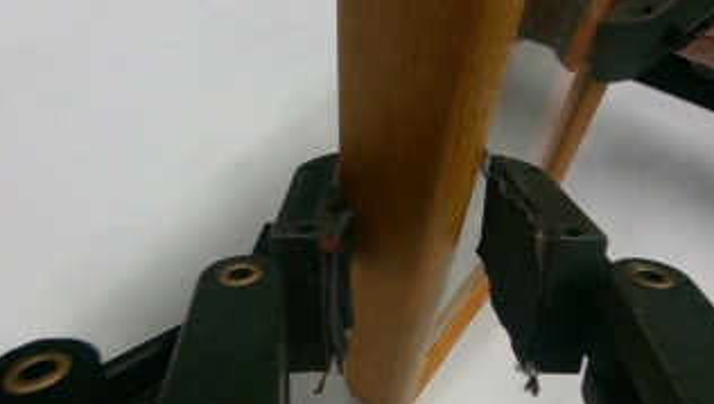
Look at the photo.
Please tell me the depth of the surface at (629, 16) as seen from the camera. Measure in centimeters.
12.3 cm
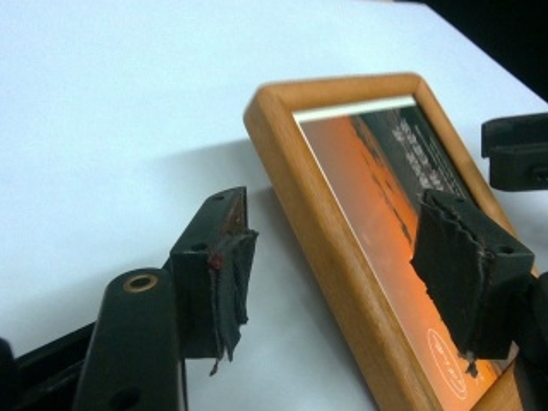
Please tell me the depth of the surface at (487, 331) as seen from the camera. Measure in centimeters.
7.4 cm
